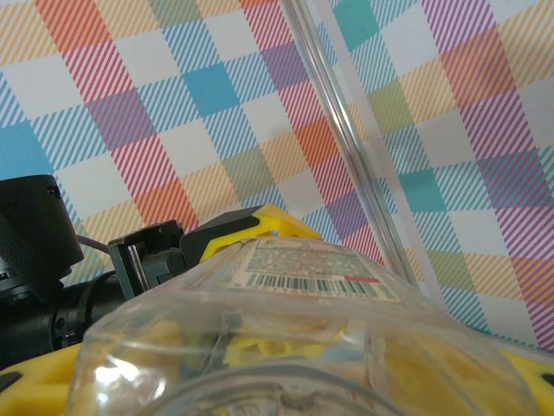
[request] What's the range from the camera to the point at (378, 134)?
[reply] 70.0 cm.
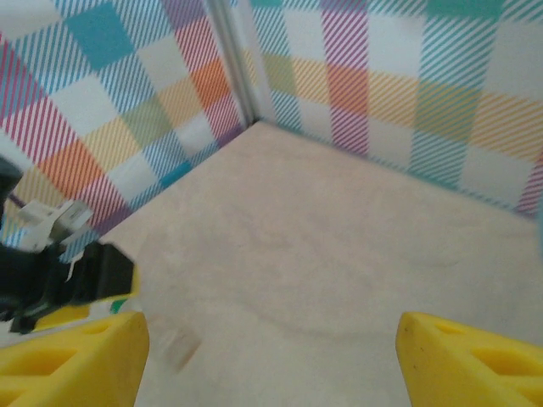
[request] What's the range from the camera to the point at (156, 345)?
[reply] 46.9 cm.
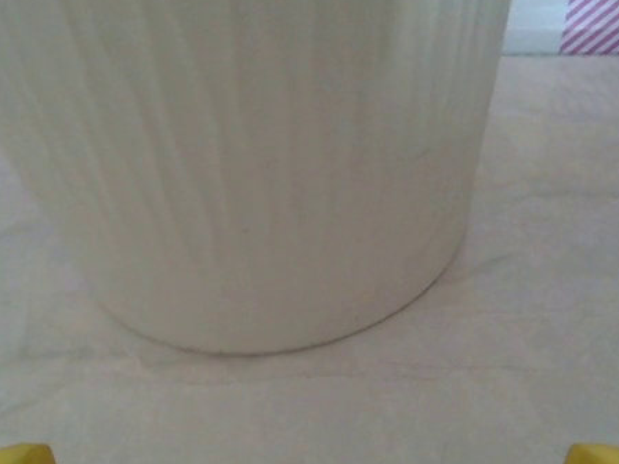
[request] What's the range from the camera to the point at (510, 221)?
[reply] 28.9 cm.
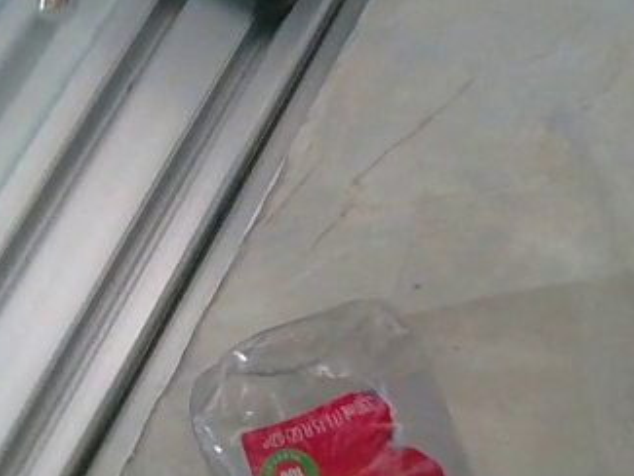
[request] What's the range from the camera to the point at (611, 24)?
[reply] 26.7 cm.
